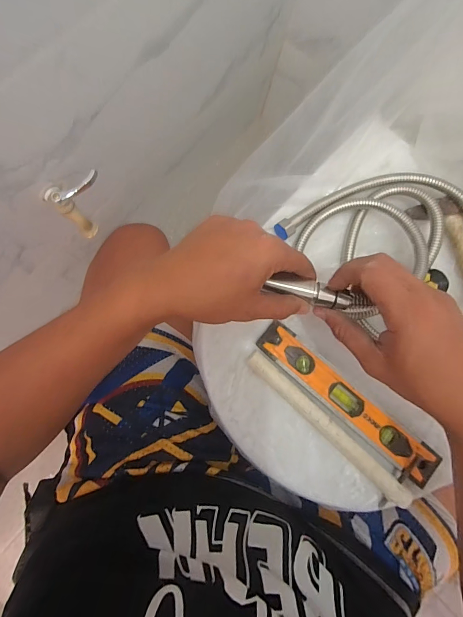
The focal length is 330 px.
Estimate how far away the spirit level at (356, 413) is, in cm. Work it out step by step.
Edges: (255, 345), (425, 487)
Real size: about 24.5 cm
Apparent size = sqrt((425 - 255)^2 + (487 - 345)^2) = 222 px
Depth = focal length * real size / apparent size = 330 * 24.5 / 222 = 36.4 cm
